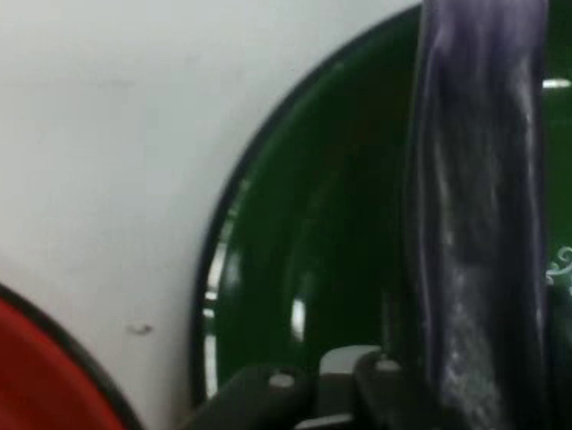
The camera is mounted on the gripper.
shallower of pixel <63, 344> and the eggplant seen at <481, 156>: the eggplant seen at <481, 156>
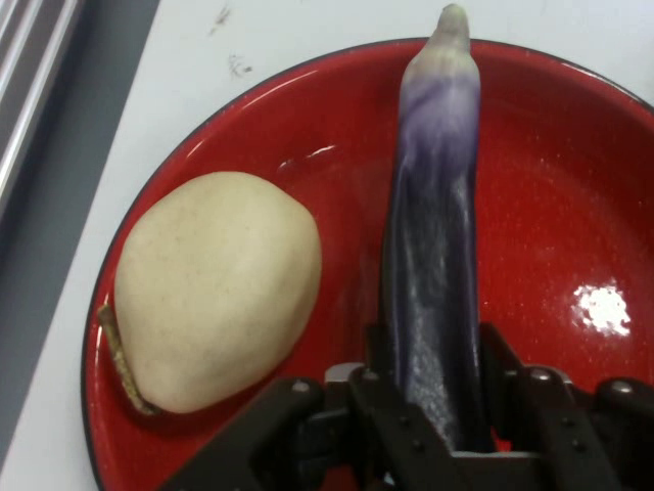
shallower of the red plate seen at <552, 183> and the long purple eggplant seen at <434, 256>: the long purple eggplant
